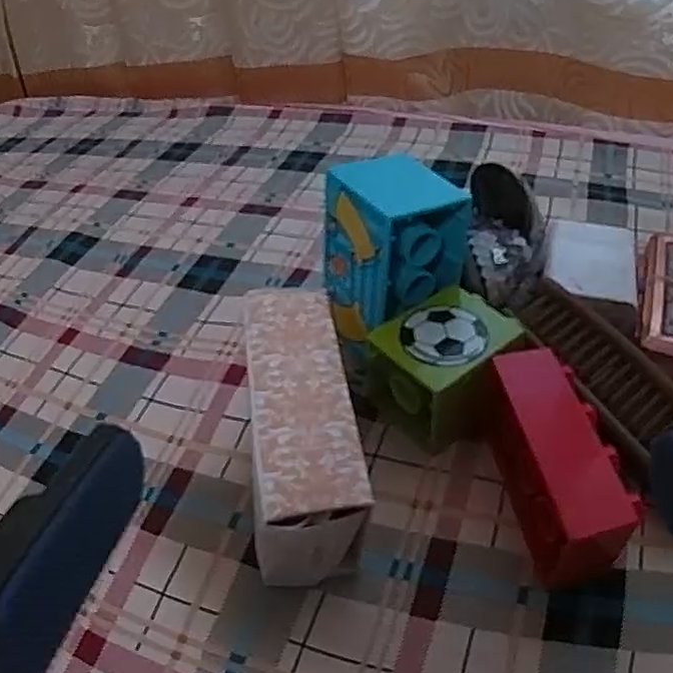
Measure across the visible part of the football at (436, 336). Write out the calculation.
Real size ≈ 2.7 cm
Opposite edges: (400, 336), (487, 336)
Size in pixels = 487 - 400 = 87 px
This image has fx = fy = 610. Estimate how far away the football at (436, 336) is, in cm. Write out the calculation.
Depth = focal length × real size / size in pixels = 610 × 2.7 / 87 = 18.9 cm
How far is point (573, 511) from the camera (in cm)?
13.4
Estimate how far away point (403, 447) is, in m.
0.189
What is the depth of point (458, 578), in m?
0.151
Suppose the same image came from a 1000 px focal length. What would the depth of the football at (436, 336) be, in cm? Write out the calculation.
Depth = focal length × real size / size in pixels = 1000 × 2.7 / 87 = 31.0 cm
